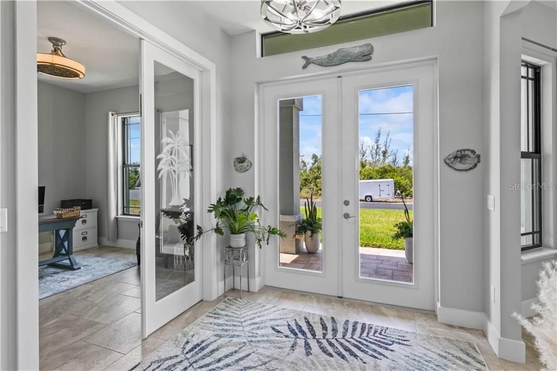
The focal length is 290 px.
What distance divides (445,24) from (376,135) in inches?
42.7

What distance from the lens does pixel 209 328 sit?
2.44 metres

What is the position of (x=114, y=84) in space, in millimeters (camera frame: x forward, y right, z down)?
(5125, -2908, -1799)

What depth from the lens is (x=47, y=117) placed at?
498cm

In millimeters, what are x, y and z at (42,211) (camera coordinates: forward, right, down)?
(4766, -3897, 426)

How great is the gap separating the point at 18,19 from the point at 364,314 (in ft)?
10.5

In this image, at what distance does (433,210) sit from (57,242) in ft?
16.2

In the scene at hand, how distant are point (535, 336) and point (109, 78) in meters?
5.78

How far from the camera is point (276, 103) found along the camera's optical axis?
10.7 feet

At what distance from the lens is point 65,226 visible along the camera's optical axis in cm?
406

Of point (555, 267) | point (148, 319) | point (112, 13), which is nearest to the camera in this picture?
point (555, 267)

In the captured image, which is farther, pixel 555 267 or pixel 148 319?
pixel 148 319

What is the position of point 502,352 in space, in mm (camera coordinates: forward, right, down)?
(2041, 1585, 1177)

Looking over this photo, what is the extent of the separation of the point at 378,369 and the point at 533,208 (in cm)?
223

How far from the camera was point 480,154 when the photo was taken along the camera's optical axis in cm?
243

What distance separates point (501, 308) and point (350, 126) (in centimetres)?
193

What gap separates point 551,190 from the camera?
274 cm

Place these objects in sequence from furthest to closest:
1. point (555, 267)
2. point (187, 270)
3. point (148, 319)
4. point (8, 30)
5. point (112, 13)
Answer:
point (187, 270) → point (148, 319) → point (112, 13) → point (8, 30) → point (555, 267)

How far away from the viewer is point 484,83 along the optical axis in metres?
2.38

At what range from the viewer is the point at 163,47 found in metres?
2.44

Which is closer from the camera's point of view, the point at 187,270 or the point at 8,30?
the point at 8,30

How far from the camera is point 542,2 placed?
8.43ft
